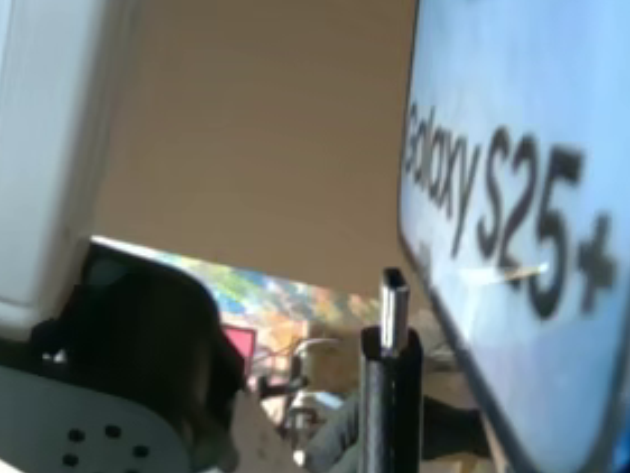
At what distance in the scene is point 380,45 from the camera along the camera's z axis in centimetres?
81.6

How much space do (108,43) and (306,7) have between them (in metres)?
0.611

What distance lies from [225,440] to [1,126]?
0.511 ft

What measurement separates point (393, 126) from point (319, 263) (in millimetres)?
191

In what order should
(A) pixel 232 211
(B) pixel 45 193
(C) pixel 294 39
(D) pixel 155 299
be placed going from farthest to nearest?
(A) pixel 232 211 > (C) pixel 294 39 > (D) pixel 155 299 > (B) pixel 45 193

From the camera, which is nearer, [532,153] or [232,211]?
[532,153]

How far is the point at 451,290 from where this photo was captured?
2.35 inches

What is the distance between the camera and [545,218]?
3.9 centimetres

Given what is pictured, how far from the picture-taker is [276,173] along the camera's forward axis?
0.873 meters

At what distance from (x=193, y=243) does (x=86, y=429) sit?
0.648 meters

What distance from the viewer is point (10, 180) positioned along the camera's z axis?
0.783 feet

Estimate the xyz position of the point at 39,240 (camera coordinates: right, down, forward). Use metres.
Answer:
(-0.089, 0.002, 0.248)

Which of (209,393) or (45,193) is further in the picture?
(209,393)

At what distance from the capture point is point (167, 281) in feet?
1.056

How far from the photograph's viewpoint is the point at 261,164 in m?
0.871

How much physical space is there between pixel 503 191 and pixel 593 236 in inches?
0.56

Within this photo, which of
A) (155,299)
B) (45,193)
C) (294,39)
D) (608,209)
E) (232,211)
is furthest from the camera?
(232,211)

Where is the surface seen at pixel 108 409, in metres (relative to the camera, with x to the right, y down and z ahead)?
(-0.073, 0.062, 0.263)

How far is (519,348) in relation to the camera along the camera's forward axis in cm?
4.2

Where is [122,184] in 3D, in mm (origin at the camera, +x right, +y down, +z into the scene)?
(-224, -59, 893)

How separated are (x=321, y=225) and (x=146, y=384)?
0.624 meters

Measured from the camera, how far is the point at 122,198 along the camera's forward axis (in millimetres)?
899

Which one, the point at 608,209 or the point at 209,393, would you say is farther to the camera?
the point at 209,393
